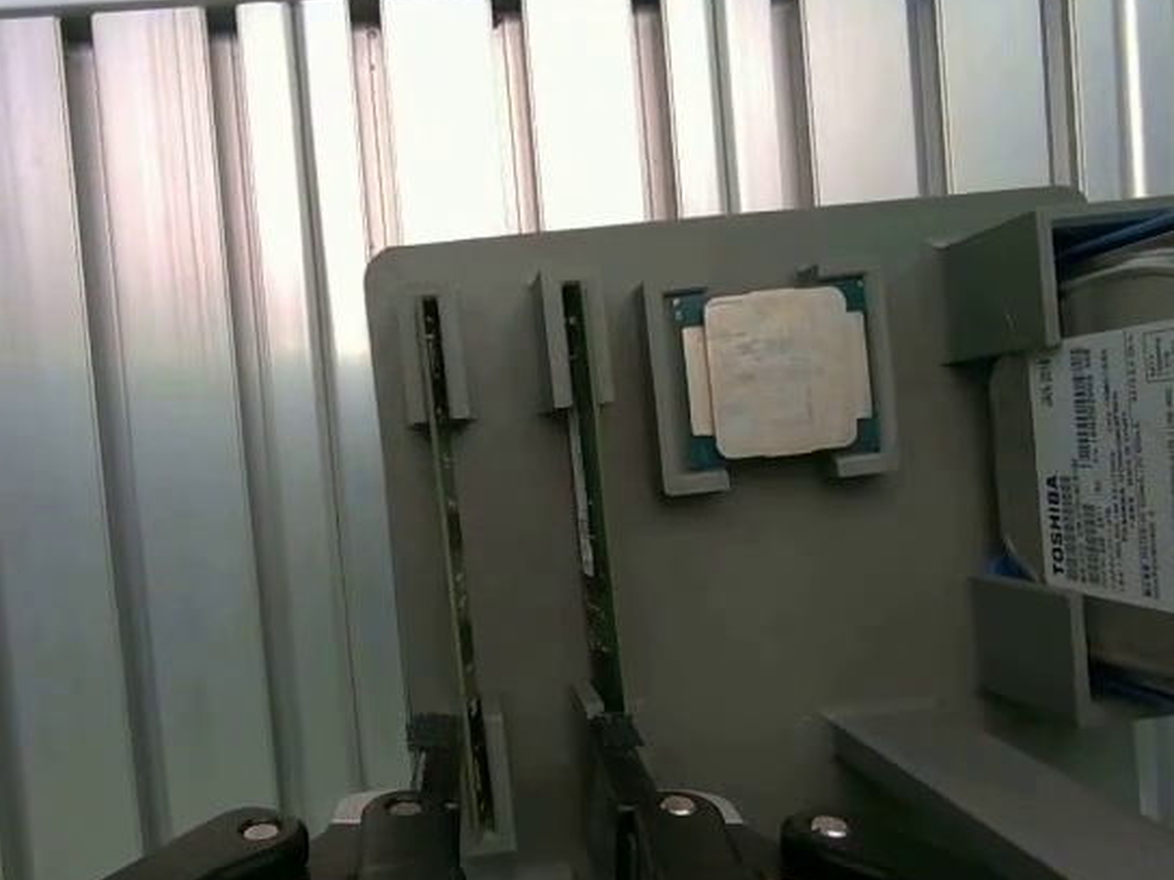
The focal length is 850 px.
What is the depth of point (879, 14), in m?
0.243
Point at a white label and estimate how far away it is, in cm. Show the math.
Pixel: (1103, 385)
Edge pixels: (1101, 333), (1101, 596)
Apparent size = 596 − 333 = 263 px
Physical size ≈ 6.1 cm
Depth = focal length × physical size ÷ apparent size = 850 × 6.1 ÷ 263 = 19.7 cm
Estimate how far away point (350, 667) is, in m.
0.240
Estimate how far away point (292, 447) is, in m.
0.239
